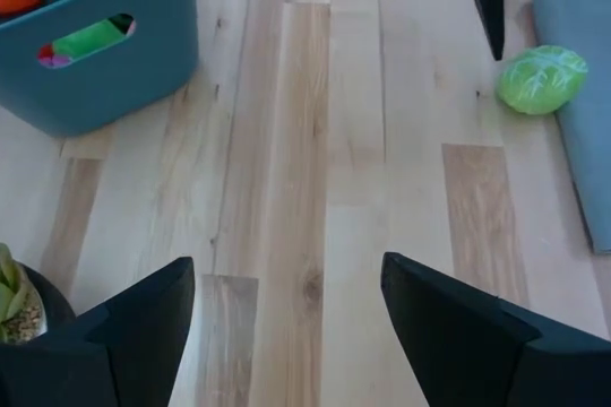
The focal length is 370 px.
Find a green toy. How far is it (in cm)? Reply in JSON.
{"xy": [544, 75], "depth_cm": 25.5}
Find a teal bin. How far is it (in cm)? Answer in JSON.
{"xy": [69, 100], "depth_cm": 25.5}
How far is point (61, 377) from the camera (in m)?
0.05
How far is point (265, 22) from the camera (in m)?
0.34
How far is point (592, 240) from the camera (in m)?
0.24
